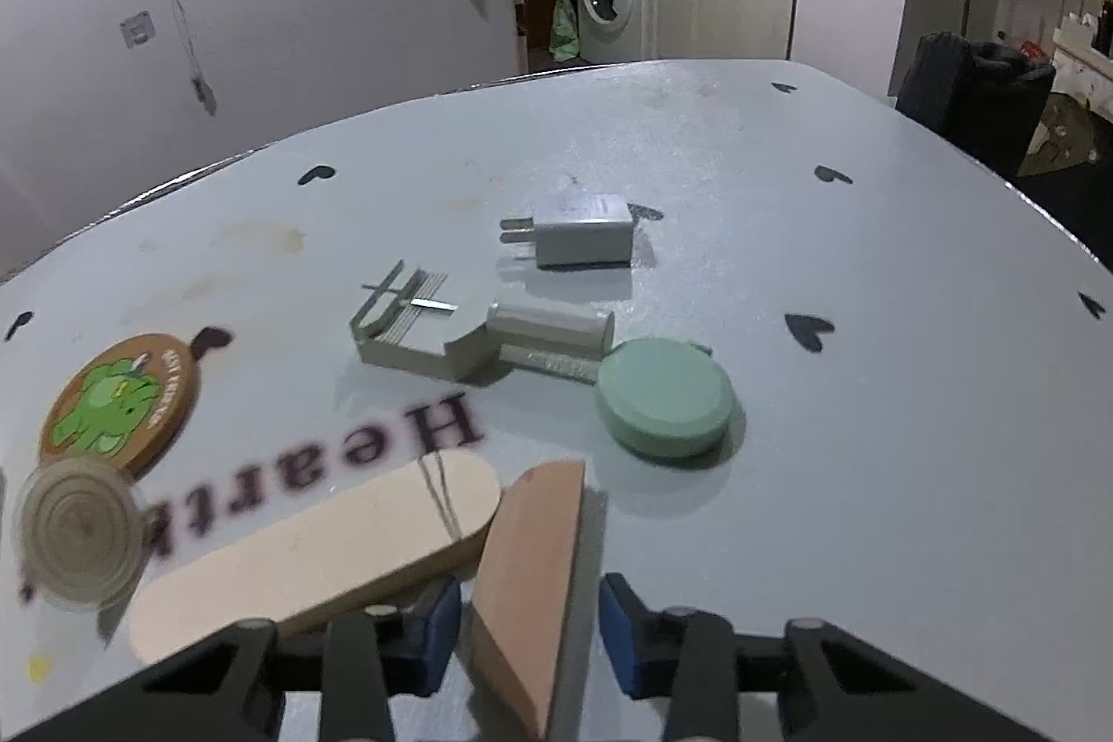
Assuming grippers parked at each side edge of the image and the closer one picks things up, will the left gripper pick up the pale wooden oval board at pixel (317,550)? yes
In a horizontally flipped print of this photo, which half, right or left, should you tell a friend to check for the part of the frog coaster at pixel (117,401)? right
If the camera fired its flash, would the pink wedge block at pixel (528,588) catch less of that light than the white plug adapter? no
If the camera's near clipping plane were pushed steadily outward, which of the pink wedge block at pixel (528,588) or the white plug adapter would get clipped first? the pink wedge block
